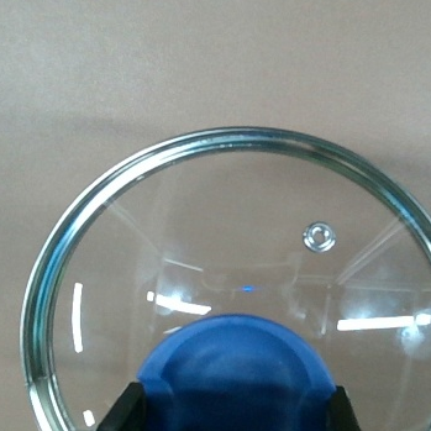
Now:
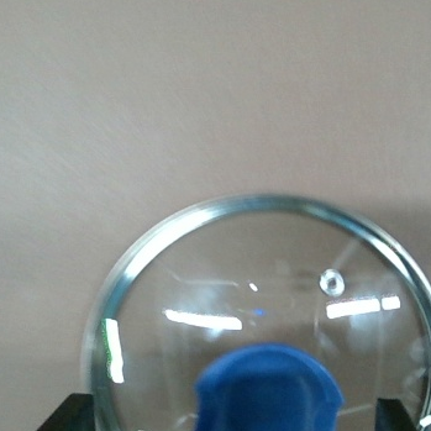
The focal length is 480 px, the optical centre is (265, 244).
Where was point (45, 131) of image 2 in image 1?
[45, 134]
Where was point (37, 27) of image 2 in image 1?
[47, 58]
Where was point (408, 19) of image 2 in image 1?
[313, 99]
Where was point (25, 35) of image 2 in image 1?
[37, 62]
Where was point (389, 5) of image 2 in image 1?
[302, 87]
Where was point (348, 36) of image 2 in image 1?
[270, 104]
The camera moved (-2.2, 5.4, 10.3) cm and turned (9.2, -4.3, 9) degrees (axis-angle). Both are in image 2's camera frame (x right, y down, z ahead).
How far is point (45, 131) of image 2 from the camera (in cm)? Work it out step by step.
Match in image 1: (45, 134)
Lens distortion: small
Without the rotation = (45, 134) rotated by (-9.2, 4.3, -9) degrees = (83, 246)
Shift in y = 246 - 131 = 115 px
Pixels from centre = 246 - 244 = 2 px
Depth = (focal length × move down - pixels from centre × move ahead) / shift = (480 × 5.4 - 2 × 10.3) / 115 = (2592 - 20.6) / 115 = 2571.4 / 115 = 22.4 cm
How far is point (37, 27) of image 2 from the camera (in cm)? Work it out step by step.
Match in image 1: (47, 58)
Lens distortion: small
Without the rotation = (47, 58) rotated by (-9.2, 4.3, -9) degrees = (78, 177)
Shift in y = 177 - 27 = 150 px
Pixels from centre = 177 - 244 = -67 px
Depth = (focal length × move down - pixels from centre × move ahead) / shift = (480 × 5.4 - (-67) × 10.3) / 150 = (2592 - (-690.1)) / 150 = 3282.1 / 150 = 21.9 cm
